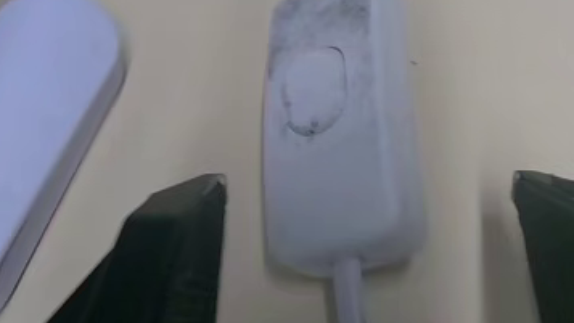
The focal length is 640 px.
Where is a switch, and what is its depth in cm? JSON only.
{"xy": [340, 126], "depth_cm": 10.4}
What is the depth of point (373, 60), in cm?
10.7
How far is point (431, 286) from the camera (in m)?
0.109
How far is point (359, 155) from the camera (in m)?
0.100
